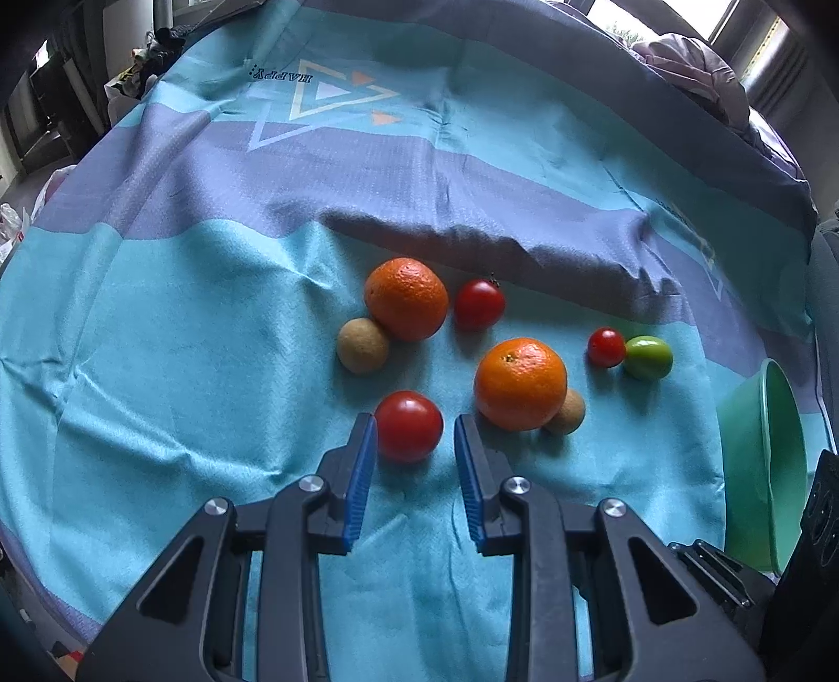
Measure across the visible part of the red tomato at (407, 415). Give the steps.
True size ≈ 3.2 cm
Edges: (404, 390), (415, 462)
Apparent size = √((415 - 404)² + (462 - 390)²) = 73 px
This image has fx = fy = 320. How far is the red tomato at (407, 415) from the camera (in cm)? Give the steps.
Depth = focal length · true size / apparent size = 320 · 3.2 / 73 = 14.0 cm
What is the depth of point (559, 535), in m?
0.058
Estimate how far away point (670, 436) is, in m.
0.180
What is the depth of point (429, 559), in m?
0.123
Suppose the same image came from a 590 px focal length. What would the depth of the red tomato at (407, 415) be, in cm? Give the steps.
Depth = focal length · true size / apparent size = 590 · 3.2 / 73 = 25.9 cm
